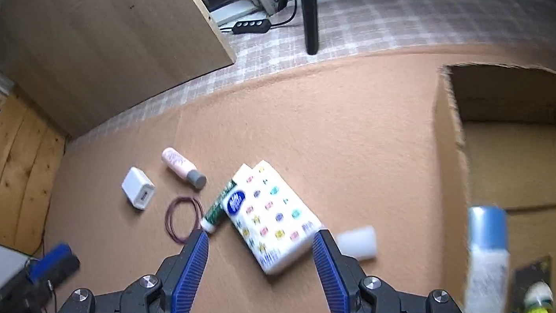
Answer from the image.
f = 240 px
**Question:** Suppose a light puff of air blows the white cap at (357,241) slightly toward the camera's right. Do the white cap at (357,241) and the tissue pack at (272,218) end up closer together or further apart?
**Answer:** further apart

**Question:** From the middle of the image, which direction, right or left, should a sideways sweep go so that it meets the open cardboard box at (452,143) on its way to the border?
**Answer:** right

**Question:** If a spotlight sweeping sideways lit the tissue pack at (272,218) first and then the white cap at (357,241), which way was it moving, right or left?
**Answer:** right

